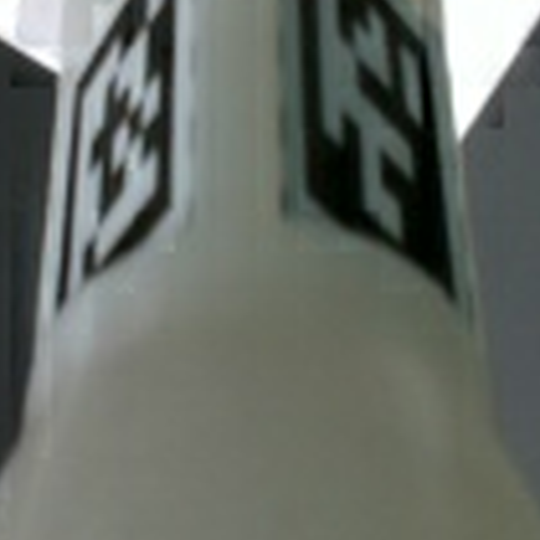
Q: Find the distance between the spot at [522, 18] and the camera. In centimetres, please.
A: 16.0 cm
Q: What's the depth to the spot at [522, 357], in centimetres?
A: 26.6 cm
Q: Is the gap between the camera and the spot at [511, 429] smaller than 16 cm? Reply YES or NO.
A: NO
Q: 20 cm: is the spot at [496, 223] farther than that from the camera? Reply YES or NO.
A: YES
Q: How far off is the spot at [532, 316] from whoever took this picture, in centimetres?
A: 25.6 cm
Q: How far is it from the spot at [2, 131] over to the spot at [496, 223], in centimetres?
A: 14.0 cm
